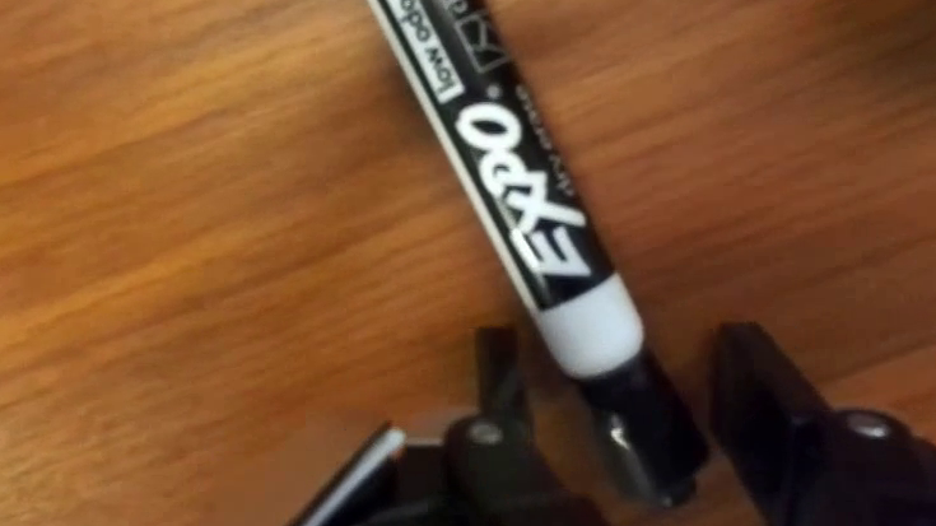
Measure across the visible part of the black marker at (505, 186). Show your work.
Actual size ≈ 1.7 cm
Edges: (471, 204), (561, 159)
Size in pixels = sqrt((561 - 471)^2 + (204 - 159)^2) = 101 px
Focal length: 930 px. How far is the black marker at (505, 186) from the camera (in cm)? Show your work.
Depth = focal length * actual size / size in pixels = 930 * 1.7 / 101 = 15.7 cm
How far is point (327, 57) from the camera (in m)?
0.170
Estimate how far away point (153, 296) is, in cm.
18.3
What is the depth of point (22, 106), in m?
0.179
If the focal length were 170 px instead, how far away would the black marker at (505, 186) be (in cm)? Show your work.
Depth = focal length * actual size / size in pixels = 170 * 1.7 / 101 = 2.9 cm
